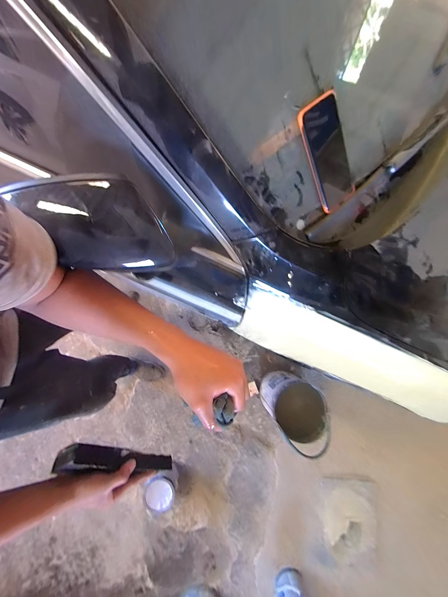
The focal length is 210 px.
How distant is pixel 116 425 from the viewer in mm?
1254

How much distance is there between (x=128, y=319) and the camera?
11.55 inches

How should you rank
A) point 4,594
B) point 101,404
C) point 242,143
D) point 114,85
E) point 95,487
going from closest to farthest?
point 114,85, point 242,143, point 95,487, point 101,404, point 4,594

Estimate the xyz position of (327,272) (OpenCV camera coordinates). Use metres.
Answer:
(0.191, -0.047, 0.386)

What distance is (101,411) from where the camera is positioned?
4.161ft

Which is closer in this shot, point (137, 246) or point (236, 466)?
point (137, 246)

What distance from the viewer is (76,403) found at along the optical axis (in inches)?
25.37

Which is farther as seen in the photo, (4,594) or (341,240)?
(4,594)

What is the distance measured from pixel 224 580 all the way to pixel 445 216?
1926 millimetres

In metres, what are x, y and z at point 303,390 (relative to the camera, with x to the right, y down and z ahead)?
(0.355, 0.412, 0.935)

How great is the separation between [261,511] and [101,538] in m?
0.933

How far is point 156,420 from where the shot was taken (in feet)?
4.122

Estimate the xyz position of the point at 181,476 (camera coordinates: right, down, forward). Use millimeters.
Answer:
(-246, 1031, 1208)

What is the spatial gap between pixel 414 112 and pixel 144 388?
5.153 feet

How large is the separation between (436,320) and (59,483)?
807 mm

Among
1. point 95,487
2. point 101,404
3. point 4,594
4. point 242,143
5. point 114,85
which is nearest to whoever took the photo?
point 114,85

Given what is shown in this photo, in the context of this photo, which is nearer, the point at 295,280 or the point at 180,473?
the point at 295,280

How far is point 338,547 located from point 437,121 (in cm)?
207.9

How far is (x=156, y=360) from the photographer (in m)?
1.273

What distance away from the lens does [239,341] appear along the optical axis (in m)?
1.370

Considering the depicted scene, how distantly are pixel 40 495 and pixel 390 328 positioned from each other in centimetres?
74.7

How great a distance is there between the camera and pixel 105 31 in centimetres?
21.3

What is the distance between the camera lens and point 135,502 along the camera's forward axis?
1.208 metres
